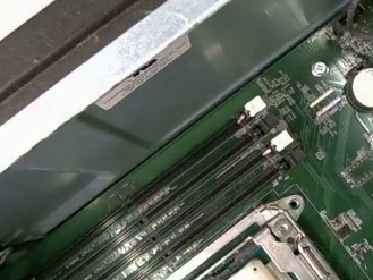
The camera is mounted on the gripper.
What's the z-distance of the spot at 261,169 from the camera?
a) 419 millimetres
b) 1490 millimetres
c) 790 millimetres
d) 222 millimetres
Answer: d
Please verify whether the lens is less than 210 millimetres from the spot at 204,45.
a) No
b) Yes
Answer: b
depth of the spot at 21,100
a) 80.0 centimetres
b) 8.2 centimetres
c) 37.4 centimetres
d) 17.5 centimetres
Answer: b
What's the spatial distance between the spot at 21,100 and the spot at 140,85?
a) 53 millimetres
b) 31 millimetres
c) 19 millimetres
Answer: a
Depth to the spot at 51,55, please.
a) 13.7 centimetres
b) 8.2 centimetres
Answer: b
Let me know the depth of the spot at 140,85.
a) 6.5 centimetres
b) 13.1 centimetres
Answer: b
